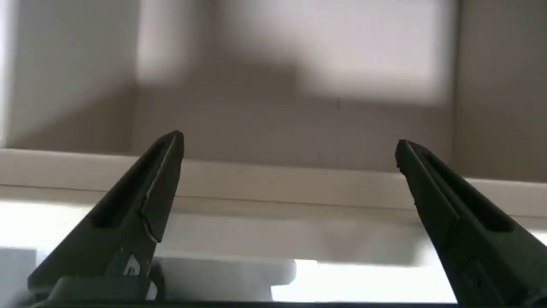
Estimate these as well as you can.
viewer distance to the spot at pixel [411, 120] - 28.1 cm
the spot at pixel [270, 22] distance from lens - 27.7 cm
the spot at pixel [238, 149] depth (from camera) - 27.7 cm
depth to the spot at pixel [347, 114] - 28.1 cm
